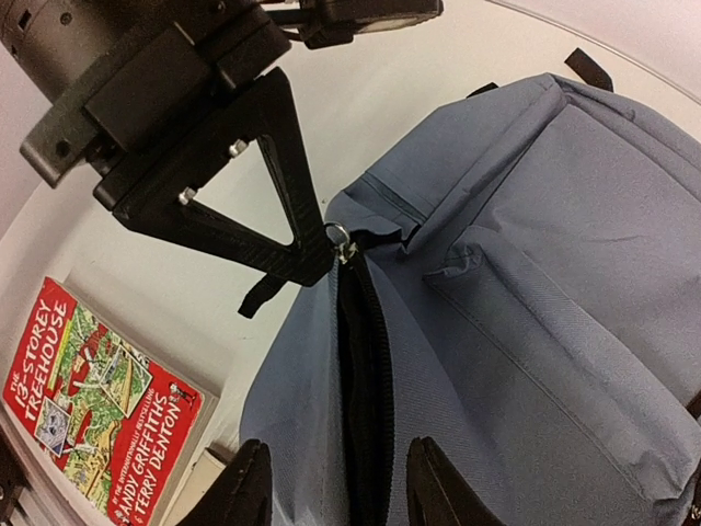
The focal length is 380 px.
Input: Should an alarm that triggers when the thick book at <115, 419> is left of the gripper in the camera view stay silent?
Output: No.
Input: If this picture were projected onto a translucent screen, which side would the bag at <509, 320> be on for someone watching from behind it: right or left?
Output: Left.
